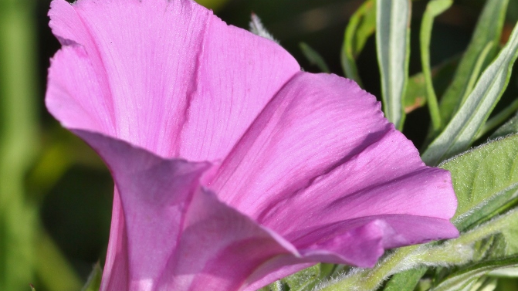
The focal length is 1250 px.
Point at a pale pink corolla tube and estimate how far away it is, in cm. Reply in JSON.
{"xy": [221, 170], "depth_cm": 15.3}
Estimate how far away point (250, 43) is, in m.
0.154
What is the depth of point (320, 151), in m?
0.150
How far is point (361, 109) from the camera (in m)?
0.149
